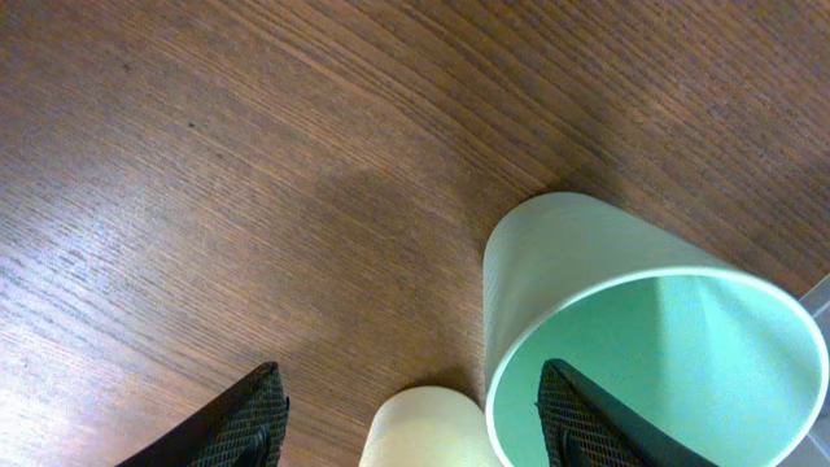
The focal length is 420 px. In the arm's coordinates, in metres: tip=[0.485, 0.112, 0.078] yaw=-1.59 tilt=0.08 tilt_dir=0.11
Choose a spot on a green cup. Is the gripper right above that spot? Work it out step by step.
Green cup: pixel (612, 299)
Going straight down, the gripper lands at: (417, 240)
Gap right in the picture ≈ 0.078 m
Gap up in the picture ≈ -0.017 m
Picture right, in the arm's axes = (cos(yaw), sin(yaw)) = (cos(-1.59), sin(-1.59)) = (-0.019, -1.000)
Picture up, in the arm's axes = (-sin(yaw), cos(yaw)) = (1.000, -0.019)
Move = gap right × picture right + gap up × picture up = 0.078 × (-0.019, -1.000) + (-0.017) × (1.000, -0.019) = (-0.018, -0.078) m
Goal = tip + move = (0.485, 0.112) + (-0.018, -0.078) = (0.467, 0.034) m
Length of the move = √((-0.018)² + (-0.078)²) = 0.080 m
Lined up (within 0.02 m)? 0.080 ≥ 0.02, so no
